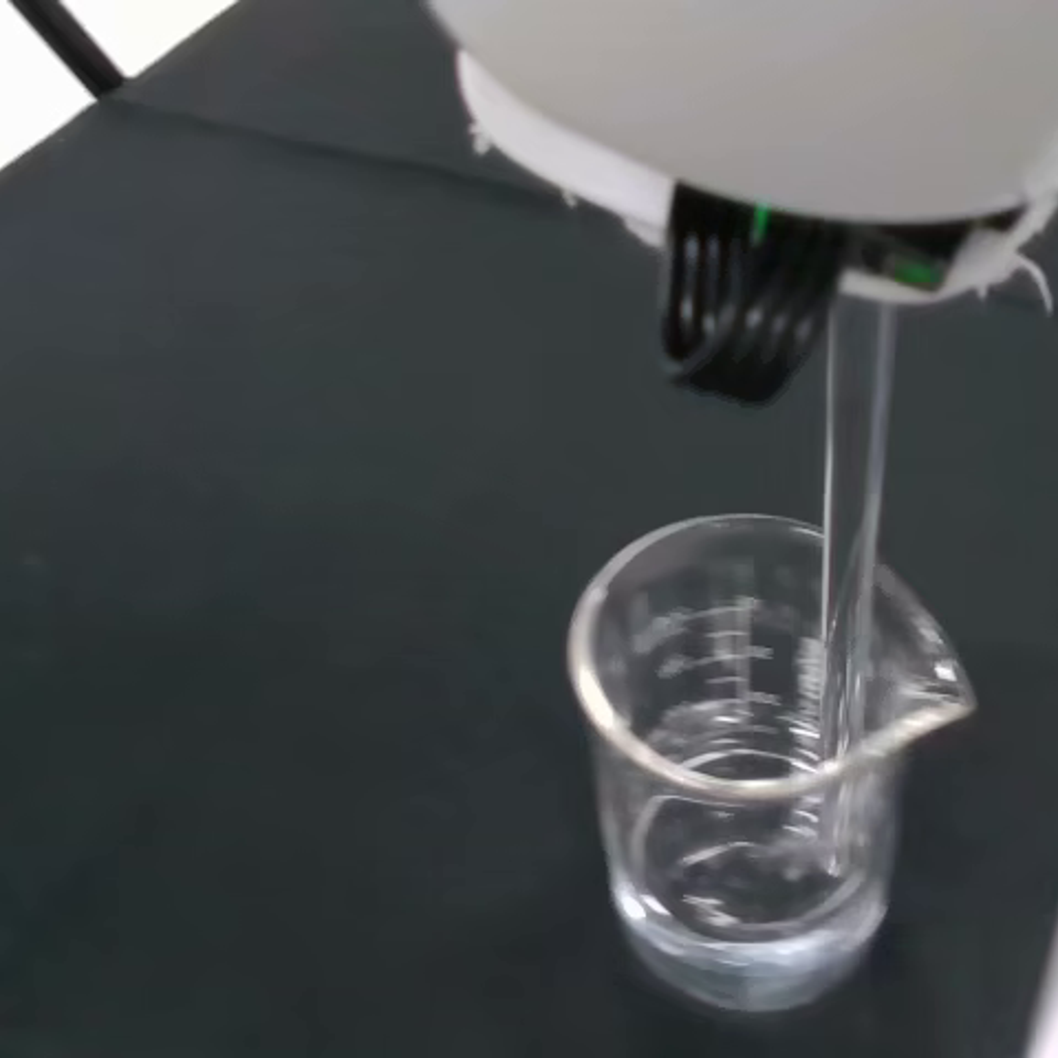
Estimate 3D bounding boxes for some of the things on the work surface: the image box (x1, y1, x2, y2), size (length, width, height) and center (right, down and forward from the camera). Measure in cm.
1. clear glass beaker: [569, 516, 972, 1012], [6.8, 6.5, 9.6], [4.7, 5.5, 28.6] cm

